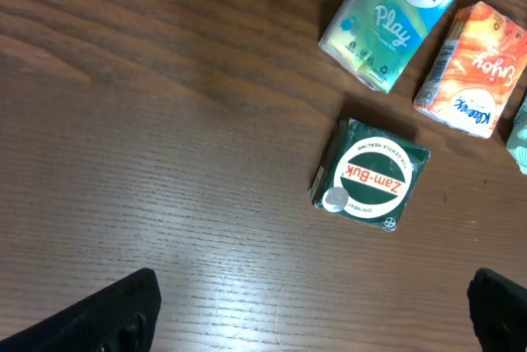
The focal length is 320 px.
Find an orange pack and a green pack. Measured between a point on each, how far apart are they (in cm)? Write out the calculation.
Orange pack: pixel (488, 48), depth ≈ 20.2 cm
Green pack: pixel (373, 163), depth ≈ 20.6 cm
Gap in the image plane ≈ 10.3 cm
Depth gap = 20.6 - 20.2 = 0.4 cm
Straight-line distance = sqrt(gap in the image plane^2 + depth gap^2) = sqrt(10.3^2 + 0.4^2) = 10.3 cm
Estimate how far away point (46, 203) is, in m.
0.193
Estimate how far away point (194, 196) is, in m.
0.212
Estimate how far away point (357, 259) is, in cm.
25.2
